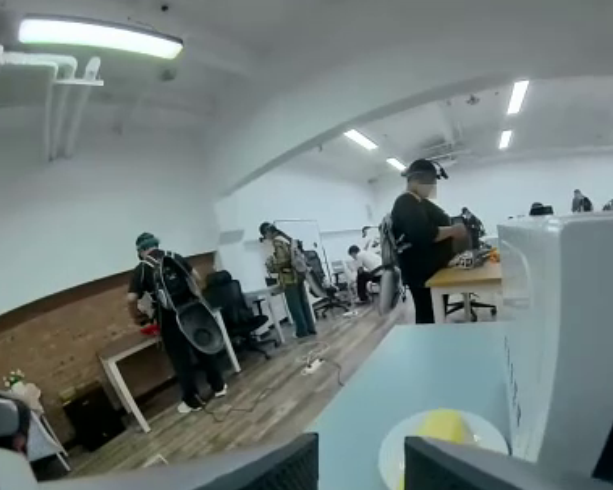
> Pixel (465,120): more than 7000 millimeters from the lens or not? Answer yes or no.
no
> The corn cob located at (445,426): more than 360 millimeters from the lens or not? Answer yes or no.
no
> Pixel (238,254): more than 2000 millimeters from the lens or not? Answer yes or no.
yes
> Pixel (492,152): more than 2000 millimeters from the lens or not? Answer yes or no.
yes
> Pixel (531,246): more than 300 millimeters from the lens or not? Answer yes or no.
no
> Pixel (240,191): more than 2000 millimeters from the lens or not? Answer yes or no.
yes
